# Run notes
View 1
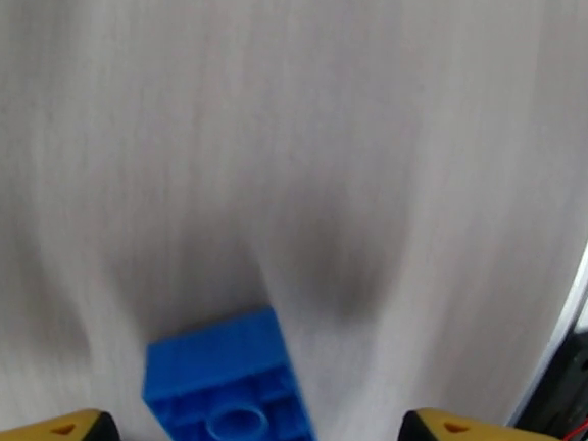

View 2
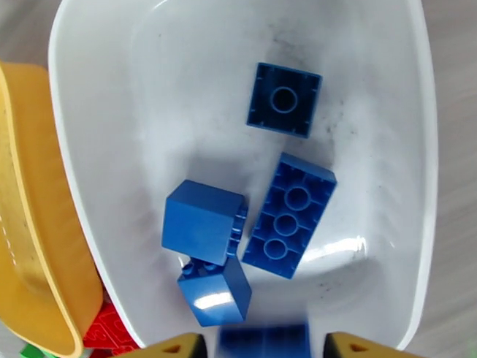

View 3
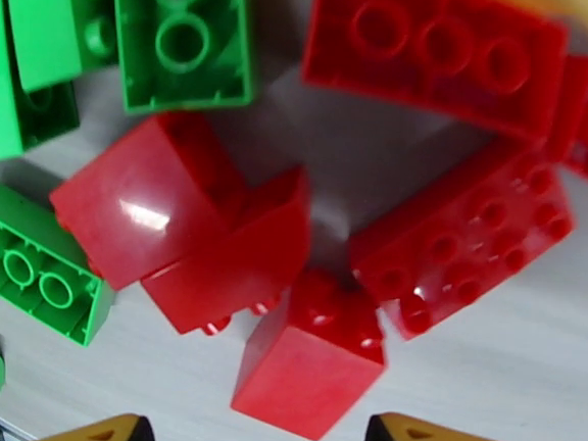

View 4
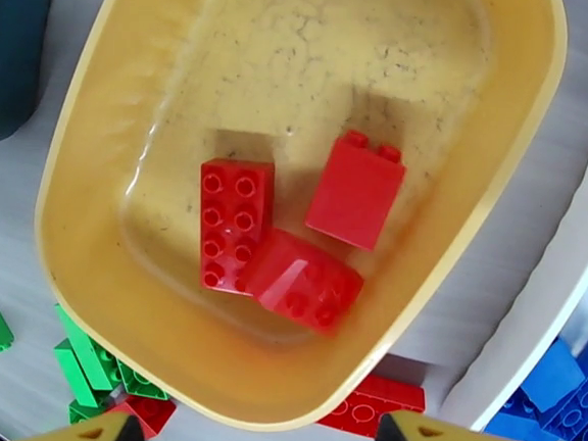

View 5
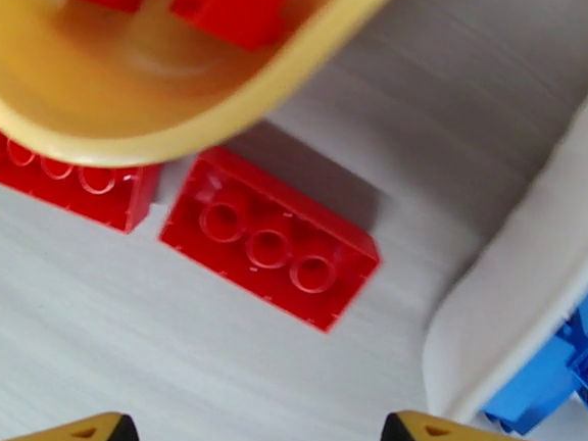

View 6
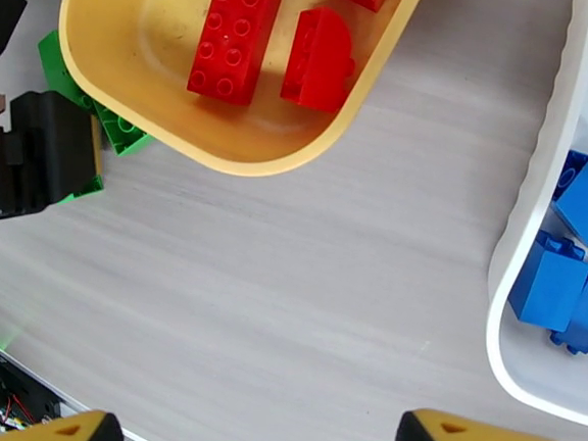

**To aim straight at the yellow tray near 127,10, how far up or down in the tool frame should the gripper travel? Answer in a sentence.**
Shift 9.6 cm up to line up.

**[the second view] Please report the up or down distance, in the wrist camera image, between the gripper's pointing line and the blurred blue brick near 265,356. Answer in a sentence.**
Shift 8.3 cm down to line up.

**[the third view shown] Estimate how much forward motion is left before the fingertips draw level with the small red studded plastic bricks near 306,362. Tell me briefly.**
Around 2.4 cm to go.

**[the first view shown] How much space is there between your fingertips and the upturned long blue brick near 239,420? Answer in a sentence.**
It's 1.0 cm.

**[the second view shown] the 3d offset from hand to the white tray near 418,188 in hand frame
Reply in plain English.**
5.9 cm to the right, 3.4 cm up and 4.7 cm forward, gripper frame.

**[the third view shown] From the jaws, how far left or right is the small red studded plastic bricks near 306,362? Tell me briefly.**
Roughly 0.8 cm to the right.

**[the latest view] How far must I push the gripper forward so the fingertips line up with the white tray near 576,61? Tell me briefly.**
Roughly 8.8 cm.

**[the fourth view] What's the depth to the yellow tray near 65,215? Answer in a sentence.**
That's 19.7 cm.

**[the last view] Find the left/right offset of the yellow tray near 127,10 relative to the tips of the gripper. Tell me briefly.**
Best guess: 8.5 cm to the left.

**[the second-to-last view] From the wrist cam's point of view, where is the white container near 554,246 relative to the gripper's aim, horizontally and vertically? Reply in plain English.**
7.8 cm to the right and 3.4 cm up in the gripper frame.

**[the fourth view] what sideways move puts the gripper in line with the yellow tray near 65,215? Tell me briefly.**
Something like 10.2 cm to the left.

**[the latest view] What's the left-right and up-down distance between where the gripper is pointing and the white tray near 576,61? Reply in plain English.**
12.5 cm to the right and 8.5 cm up to line up with the white tray near 576,61.

